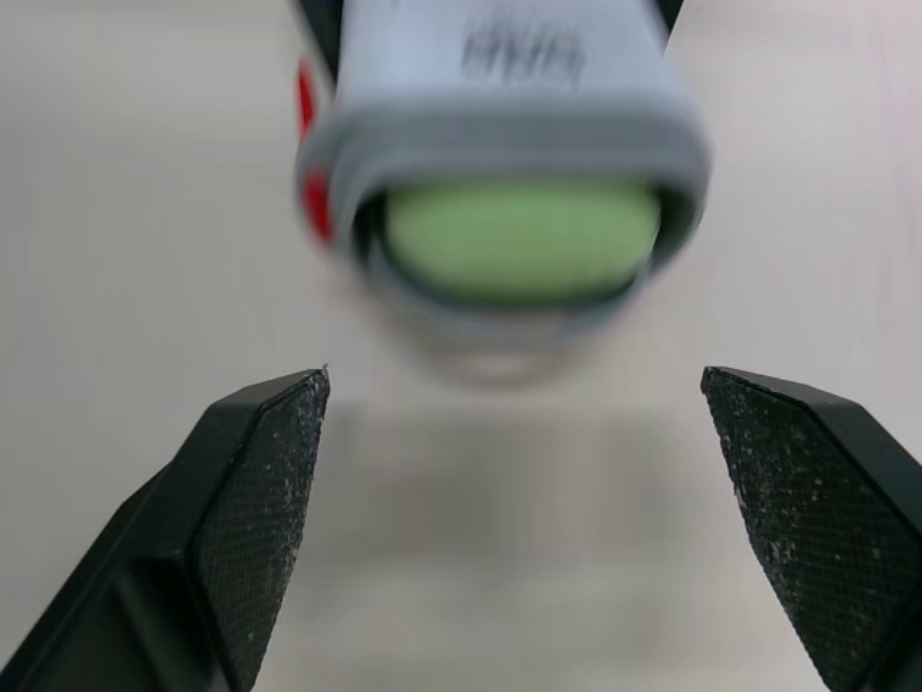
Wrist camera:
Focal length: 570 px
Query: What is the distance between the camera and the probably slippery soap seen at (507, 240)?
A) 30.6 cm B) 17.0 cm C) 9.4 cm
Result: C)
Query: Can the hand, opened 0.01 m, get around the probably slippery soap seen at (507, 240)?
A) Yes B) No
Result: B)
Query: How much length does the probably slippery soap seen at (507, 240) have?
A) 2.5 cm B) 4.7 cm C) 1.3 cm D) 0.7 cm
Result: B)
